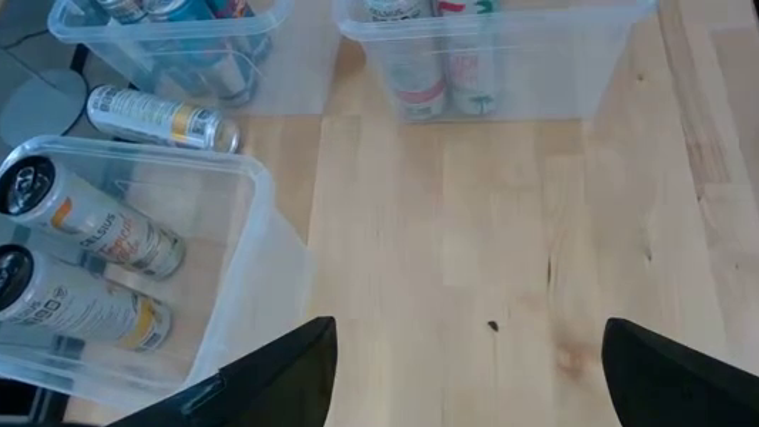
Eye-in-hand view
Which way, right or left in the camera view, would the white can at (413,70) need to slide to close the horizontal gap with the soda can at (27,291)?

left

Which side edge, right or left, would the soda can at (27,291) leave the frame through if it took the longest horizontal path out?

right

